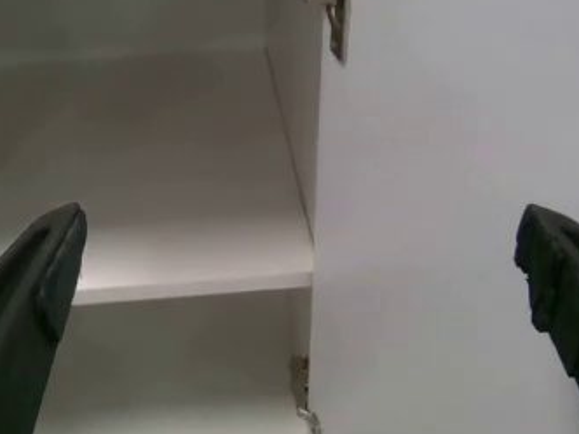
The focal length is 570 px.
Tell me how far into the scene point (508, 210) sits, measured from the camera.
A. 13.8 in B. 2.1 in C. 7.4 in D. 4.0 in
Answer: C.
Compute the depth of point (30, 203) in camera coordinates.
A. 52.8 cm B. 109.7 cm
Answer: A.
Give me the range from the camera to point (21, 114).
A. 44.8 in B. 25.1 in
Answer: B.
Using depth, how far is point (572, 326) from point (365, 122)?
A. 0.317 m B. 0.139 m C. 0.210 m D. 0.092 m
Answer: C.
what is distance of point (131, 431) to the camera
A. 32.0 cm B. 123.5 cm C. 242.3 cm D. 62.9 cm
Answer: D.
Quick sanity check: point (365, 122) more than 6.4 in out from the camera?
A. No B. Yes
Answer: B.
